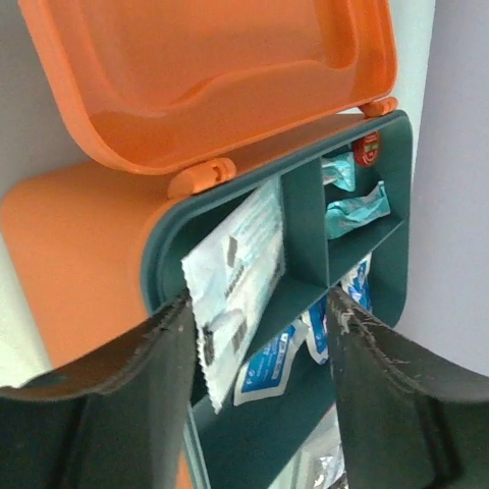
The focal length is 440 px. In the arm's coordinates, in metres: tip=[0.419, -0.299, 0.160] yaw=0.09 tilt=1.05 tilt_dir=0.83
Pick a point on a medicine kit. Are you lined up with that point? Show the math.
Medicine kit: pixel (207, 89)
Where the gripper would land if it went straight down: (227, 291)
Gap right in the image ≈ 0.022 m, ignoring height (the point only appears left of the landing spot because of the viewpoint)
Gap up in the image ≈ 0.073 m
Image right, in the arm's axes = (cos(yaw), sin(yaw)) = (cos(0.09), sin(0.09)) = (0.996, 0.090)
Image up, in the arm's axes = (-sin(yaw), cos(yaw)) = (-0.090, 0.996)
Move = gap right · image right + gap up · image up = 0.022 · (0.996, 0.090) + 0.073 · (-0.090, 0.996) = (0.015, 0.075) m
Target = tip + move = (0.419, -0.299) + (0.015, 0.075) = (0.434, -0.224) m
Length of the move = √(0.015² + 0.075²) = 0.076 m
Lined up (within 0.02 m)? 0.076 ≥ 0.02, so no
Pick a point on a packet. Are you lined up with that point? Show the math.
Packet: pixel (350, 213)
Where the gripper would land if it went straight down: (227, 291)
Gap right in the image ≈ 0.132 m
Gap up in the image ≈ 0.008 m
Image right, in the arm's axes = (cos(yaw), sin(yaw)) = (cos(0.09), sin(0.09)) = (0.996, 0.090)
Image up, in the arm's axes = (-sin(yaw), cos(yaw)) = (-0.090, 0.996)
Move = gap right · image right + gap up · image up = 0.132 · (0.996, 0.090) + 0.008 · (-0.090, 0.996) = (0.131, 0.020) m
Target = tip + move = (0.419, -0.299) + (0.131, 0.020) = (0.550, -0.279) m
Length of the move = √(0.131² + 0.020²) = 0.133 m
Lined up (within 0.02 m)? 0.133 ≥ 0.02, so no
